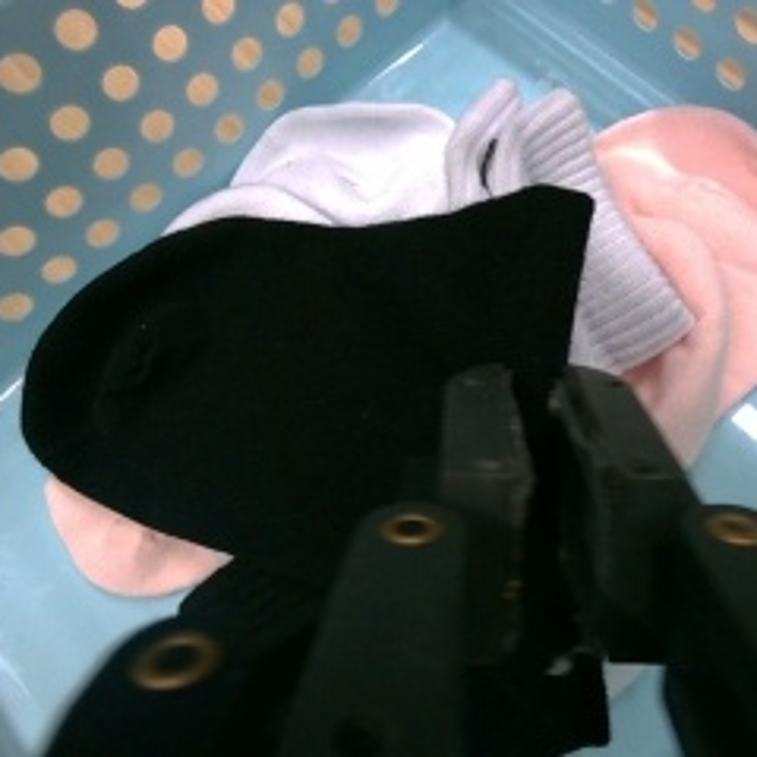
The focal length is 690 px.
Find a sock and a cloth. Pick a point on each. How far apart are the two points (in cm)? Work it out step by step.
Sock: at (238, 370), depth ≈ 16.9 cm
Cloth: at (720, 212), depth ≈ 17.4 cm
Difference in the image plane ≈ 12.7 cm
Depth difference = 17.4 − 16.9 = 0.5 cm
Total distance = √(difference in the image plane² + depth difference²) = √(12.7² + 0.5²) = 12.7 cm
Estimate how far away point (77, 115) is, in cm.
15.8
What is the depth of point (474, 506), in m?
0.078
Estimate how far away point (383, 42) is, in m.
0.208
